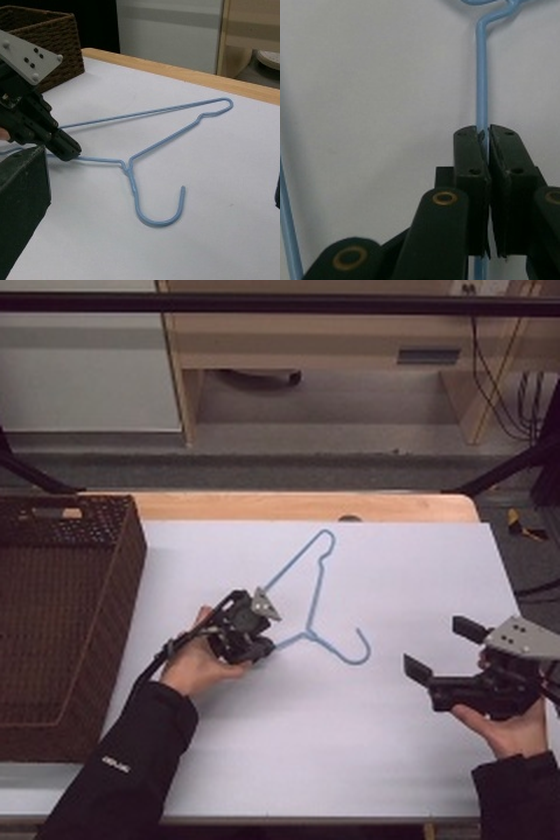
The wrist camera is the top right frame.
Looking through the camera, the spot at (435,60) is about 131 millimeters away.
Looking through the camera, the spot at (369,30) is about 140 millimeters away.
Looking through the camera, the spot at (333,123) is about 132 millimeters away.
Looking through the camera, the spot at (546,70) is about 121 millimeters away.
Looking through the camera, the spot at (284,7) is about 151 millimeters away.
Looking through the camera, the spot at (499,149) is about 83 millimeters away.
